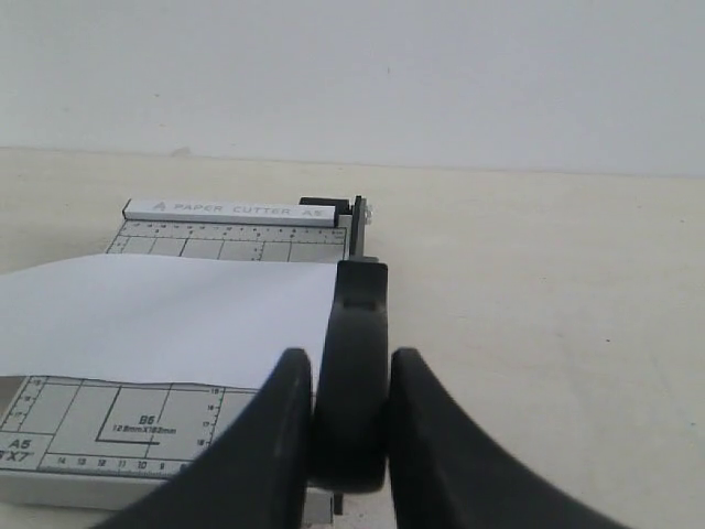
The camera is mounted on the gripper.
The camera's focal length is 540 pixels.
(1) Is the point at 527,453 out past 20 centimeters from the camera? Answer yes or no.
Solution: Yes
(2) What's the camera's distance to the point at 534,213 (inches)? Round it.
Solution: The depth is 20 inches.
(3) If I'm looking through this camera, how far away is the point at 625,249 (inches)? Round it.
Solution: Approximately 18 inches.
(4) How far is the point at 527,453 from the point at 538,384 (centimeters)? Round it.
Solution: The distance is about 5 centimeters.
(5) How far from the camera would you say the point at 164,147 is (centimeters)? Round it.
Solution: 58 centimeters or so.
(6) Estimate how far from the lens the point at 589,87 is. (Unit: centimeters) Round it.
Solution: Somewhere near 49 centimeters.
